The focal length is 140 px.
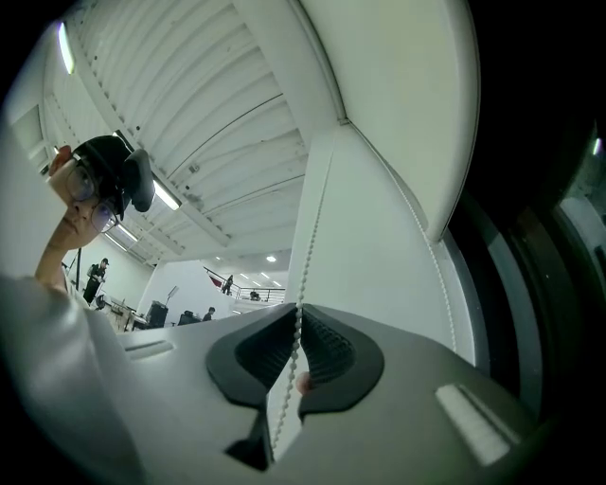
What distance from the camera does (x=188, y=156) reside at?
3.742ft

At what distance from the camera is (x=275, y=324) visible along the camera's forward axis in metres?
0.077

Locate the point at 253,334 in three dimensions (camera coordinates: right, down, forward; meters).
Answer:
(-0.025, 0.050, 0.062)

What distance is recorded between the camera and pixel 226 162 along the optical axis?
3.974ft

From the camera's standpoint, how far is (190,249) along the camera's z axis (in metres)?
2.563

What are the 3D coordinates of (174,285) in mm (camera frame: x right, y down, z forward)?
(-3623, 1371, 3119)

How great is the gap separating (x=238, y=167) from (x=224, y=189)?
14.57 inches

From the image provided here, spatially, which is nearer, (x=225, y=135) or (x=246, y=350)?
(x=246, y=350)

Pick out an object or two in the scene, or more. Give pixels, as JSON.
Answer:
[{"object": "bead chain", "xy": [302, 287]}]

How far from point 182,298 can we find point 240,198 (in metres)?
3.912

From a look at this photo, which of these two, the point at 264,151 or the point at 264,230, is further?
the point at 264,230

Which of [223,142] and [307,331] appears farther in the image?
[223,142]

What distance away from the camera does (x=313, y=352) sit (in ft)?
0.275

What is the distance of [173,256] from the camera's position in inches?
110.40

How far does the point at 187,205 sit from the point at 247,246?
1.029 meters

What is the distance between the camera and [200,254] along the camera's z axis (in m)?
2.366

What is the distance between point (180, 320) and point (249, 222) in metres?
3.816

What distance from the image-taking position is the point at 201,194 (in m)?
1.548
